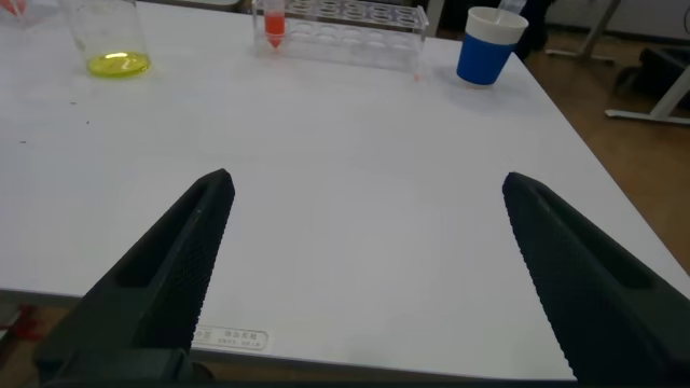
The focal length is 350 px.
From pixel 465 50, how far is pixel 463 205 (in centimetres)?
27.4

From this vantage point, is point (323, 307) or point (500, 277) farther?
point (500, 277)

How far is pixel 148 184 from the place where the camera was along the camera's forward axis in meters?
0.304

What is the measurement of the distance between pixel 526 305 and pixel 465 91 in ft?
1.090

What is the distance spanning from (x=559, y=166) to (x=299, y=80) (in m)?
0.332

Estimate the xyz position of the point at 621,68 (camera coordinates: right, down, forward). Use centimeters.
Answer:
(215.0, -99.6, 266.6)

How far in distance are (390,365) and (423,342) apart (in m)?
0.028

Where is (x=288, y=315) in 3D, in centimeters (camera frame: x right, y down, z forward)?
(-3.6, 7.8, 23.3)

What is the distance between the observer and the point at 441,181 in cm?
34.7

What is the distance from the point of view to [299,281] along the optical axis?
0.824ft

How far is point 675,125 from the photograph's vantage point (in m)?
2.067

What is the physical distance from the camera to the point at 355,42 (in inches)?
20.31

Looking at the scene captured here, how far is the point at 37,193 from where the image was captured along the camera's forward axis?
0.932ft

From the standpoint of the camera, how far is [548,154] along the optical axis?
399 mm

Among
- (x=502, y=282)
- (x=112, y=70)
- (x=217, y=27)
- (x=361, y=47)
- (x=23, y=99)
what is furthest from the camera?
(x=217, y=27)

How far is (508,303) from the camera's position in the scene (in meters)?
0.256

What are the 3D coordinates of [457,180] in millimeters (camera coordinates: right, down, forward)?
(116, -17, 350)

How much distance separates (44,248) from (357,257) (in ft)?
0.745

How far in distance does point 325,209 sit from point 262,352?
0.424ft

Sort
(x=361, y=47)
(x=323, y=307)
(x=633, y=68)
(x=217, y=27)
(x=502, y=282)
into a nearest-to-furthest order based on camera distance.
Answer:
(x=323, y=307), (x=502, y=282), (x=361, y=47), (x=217, y=27), (x=633, y=68)

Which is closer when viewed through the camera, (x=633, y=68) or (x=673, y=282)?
(x=673, y=282)

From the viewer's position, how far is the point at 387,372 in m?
0.216

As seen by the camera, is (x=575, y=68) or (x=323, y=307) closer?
(x=323, y=307)
